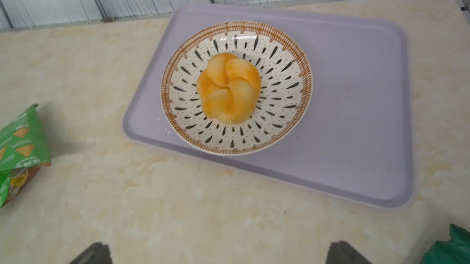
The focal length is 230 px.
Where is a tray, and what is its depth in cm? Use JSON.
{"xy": [356, 115], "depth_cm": 29.8}
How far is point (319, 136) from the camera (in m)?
0.293
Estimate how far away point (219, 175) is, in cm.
29.4
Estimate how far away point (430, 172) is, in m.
0.260
